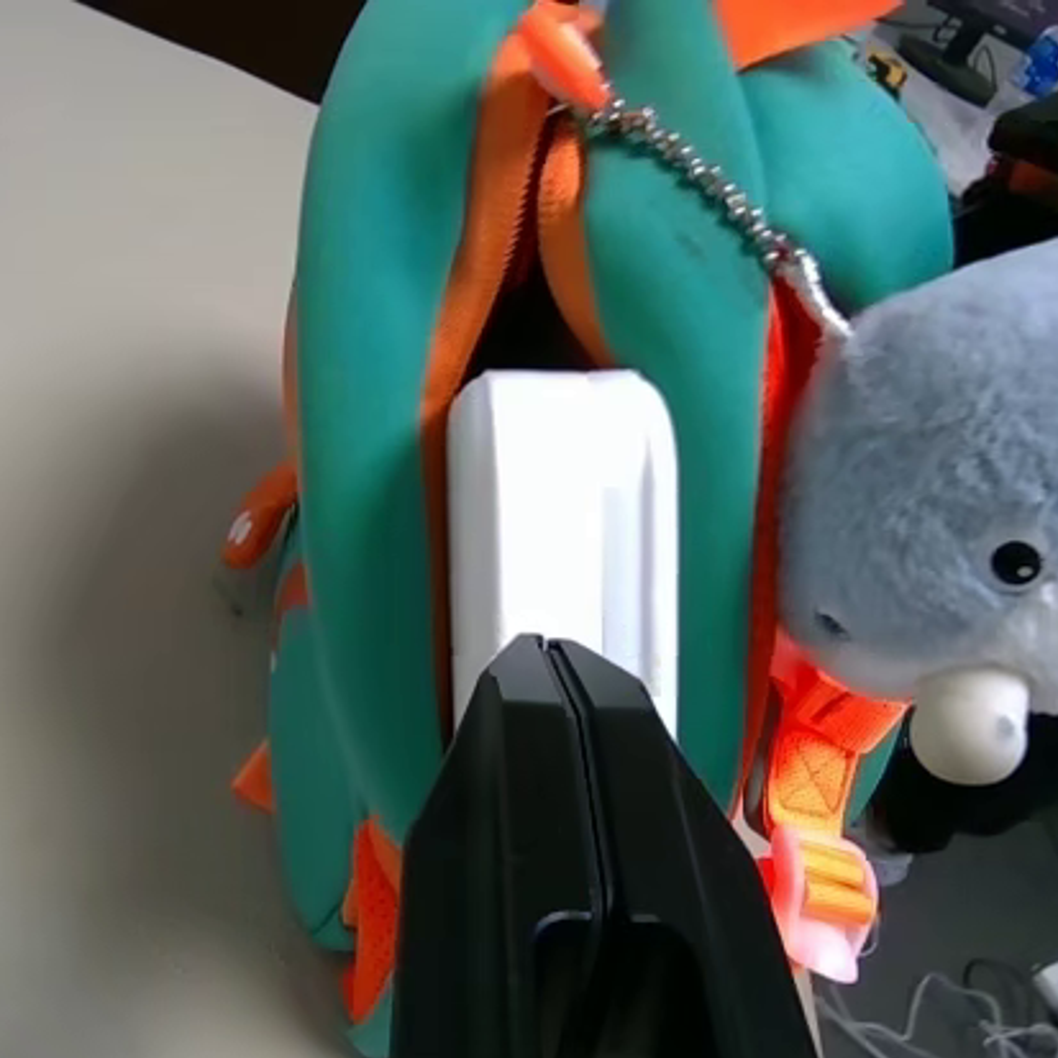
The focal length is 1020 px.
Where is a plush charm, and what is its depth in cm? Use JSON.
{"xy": [1028, 513], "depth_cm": 14.0}
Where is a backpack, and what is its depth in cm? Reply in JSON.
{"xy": [482, 236], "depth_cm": 15.8}
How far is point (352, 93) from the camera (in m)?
0.160
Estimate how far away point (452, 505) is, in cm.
15.7
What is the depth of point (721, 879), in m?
0.089
